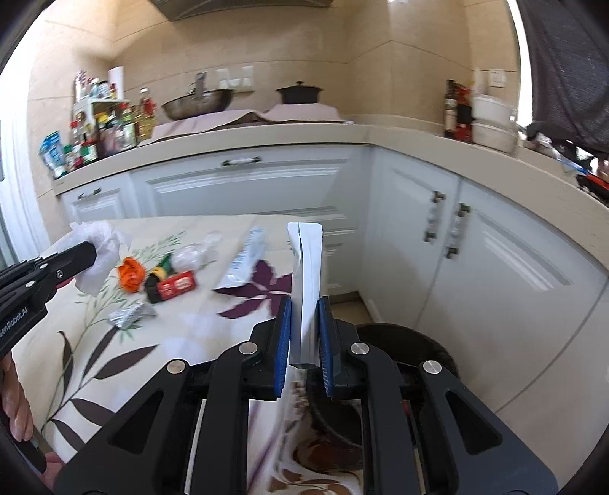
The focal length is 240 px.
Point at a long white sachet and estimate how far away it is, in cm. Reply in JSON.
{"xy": [245, 262], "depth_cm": 28.2}
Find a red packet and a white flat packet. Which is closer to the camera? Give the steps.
Red packet: pixel (176, 286), depth ≈ 25.5 cm
White flat packet: pixel (306, 274), depth ≈ 12.8 cm
Depths: 12.8 < 25.5
Closer: white flat packet
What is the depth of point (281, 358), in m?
0.078
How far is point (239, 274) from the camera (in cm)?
26.6
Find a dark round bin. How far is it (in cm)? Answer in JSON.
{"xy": [411, 342], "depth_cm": 41.1}
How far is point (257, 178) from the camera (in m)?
0.689
